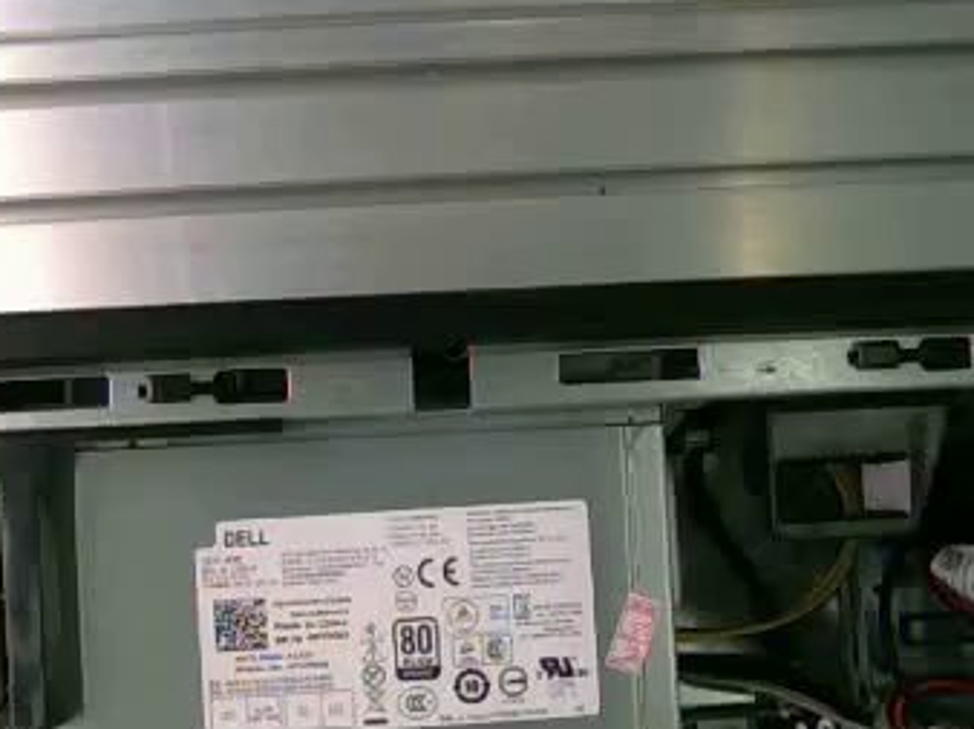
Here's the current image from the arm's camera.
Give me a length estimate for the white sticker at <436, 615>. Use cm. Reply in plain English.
Somewhere around 7.6 centimeters.

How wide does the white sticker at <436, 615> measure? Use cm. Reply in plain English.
Roughly 4.1 centimeters.

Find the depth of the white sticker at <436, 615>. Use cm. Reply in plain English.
22.3 centimeters from the camera.

